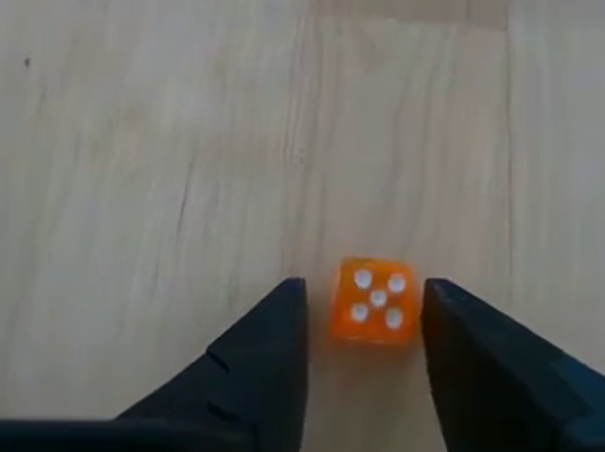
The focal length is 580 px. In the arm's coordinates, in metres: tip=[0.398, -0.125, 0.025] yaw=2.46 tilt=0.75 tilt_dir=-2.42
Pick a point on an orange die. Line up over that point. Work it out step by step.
Orange die: at (377, 289)
Spot straight below the gripper: (359, 305)
Gap right in the picture ≈ 0.003 m
Gap up in the picture ≈ 0.003 m
Picture right, in the arm's axes = (cos(yaw), sin(yaw)) = (cos(2.46), sin(2.46)) = (-0.777, 0.630)
Picture up, in the arm's axes = (-sin(yaw), cos(yaw)) = (-0.630, -0.777)
Move = gap right × picture right + gap up × picture up = 0.003 × (-0.777, 0.630) + 0.003 × (-0.630, -0.777) = (-0.004, 0.000) m
Goal = tip + move = (0.398, -0.125) + (-0.004, 0.000) = (0.394, -0.125) m
Length of the move = √((-0.004)² + 0.000²) = 0.004 m
Lined up before moving (within 0.02 m)? 0.004 < 0.02, so yes
